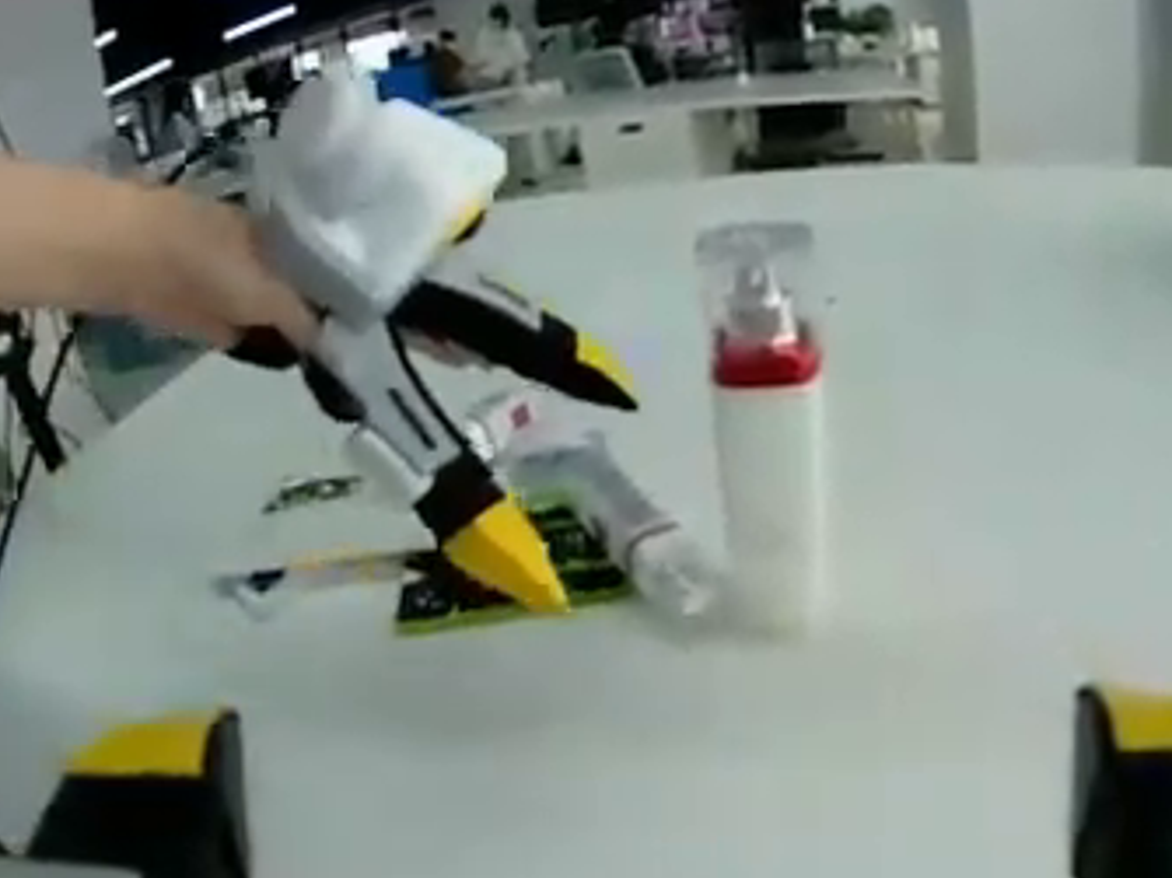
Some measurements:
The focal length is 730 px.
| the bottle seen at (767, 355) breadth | 38 millimetres |
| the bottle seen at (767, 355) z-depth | 244 millimetres |
